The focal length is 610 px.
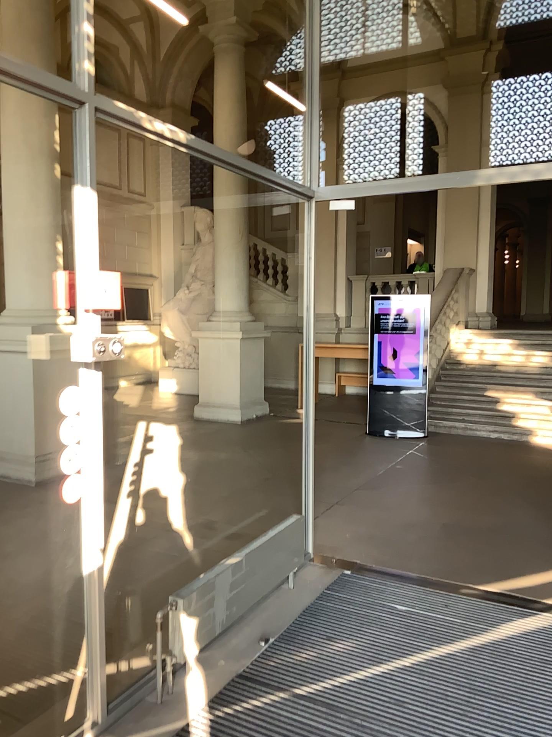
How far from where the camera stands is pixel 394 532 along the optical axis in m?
4.40

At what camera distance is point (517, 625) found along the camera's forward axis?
10.2 feet

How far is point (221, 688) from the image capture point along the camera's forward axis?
2.58 metres

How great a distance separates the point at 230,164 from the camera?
9.48 feet

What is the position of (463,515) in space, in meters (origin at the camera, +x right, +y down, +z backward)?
(1.47, 1.21, -4.77)

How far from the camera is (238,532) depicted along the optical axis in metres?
4.43

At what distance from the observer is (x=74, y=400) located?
2150mm

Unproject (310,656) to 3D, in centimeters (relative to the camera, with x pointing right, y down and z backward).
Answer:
(16, 136, -281)

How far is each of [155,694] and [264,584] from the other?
2.77 feet

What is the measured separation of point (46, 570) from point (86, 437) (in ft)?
6.44

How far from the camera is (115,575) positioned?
11.8ft

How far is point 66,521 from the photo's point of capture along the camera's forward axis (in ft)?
14.8

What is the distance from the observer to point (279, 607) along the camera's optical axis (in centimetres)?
324

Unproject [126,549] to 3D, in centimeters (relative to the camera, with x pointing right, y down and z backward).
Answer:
(-95, 121, -391)

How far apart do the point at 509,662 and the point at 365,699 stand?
0.74 metres

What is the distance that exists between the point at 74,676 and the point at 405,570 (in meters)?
2.07
